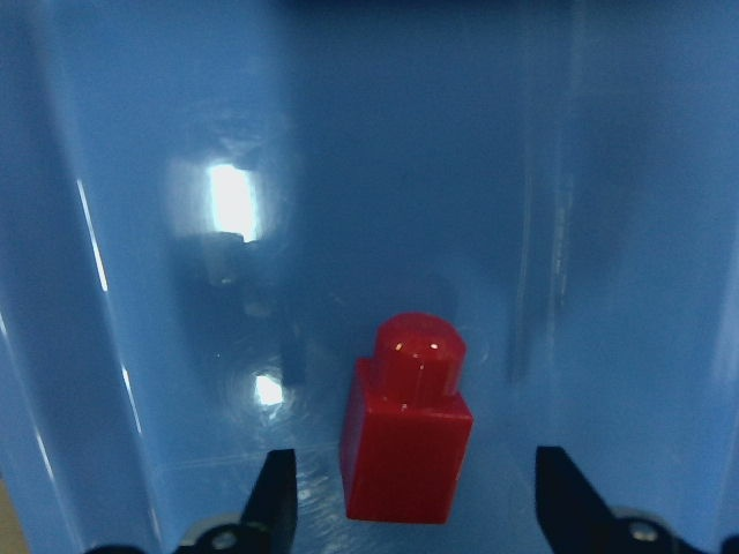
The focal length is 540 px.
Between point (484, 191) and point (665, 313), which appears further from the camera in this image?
point (665, 313)

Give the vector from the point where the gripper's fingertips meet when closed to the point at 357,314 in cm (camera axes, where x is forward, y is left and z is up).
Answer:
(1.3, 1.7, 4.6)

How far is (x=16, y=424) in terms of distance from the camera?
146 mm

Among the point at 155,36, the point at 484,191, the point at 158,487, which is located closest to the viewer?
the point at 155,36

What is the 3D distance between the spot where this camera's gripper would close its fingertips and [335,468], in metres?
0.043

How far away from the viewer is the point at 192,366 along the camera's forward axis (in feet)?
0.563

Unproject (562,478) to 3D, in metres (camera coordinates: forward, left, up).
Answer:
(0.135, -0.048, -0.050)

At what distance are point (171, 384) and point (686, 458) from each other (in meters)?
0.196

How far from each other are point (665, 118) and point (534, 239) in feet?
0.175

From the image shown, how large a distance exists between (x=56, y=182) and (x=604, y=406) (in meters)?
0.194

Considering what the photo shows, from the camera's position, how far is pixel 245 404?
0.179 metres

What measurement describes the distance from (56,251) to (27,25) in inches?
2.24

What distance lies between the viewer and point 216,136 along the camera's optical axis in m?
0.149

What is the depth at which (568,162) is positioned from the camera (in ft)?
0.540

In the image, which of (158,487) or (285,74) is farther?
(158,487)

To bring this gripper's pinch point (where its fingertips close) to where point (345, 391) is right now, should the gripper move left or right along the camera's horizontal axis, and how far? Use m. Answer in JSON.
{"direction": "left", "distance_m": 0.022}

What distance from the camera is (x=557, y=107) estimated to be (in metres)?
0.158

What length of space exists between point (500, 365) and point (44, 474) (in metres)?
0.145

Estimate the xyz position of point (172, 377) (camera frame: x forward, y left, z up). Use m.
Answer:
(0.172, 0.064, -0.032)

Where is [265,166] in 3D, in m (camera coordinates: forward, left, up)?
(0.154, 0.031, 0.032)

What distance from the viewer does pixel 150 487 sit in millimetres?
184

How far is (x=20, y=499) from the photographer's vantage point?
154 mm

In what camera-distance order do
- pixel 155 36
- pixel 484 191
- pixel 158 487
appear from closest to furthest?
1. pixel 155 36
2. pixel 484 191
3. pixel 158 487

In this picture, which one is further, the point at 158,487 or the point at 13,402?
the point at 158,487

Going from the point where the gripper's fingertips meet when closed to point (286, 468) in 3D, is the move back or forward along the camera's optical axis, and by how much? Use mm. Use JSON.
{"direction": "back", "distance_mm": 21}

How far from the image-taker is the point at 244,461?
0.186 meters
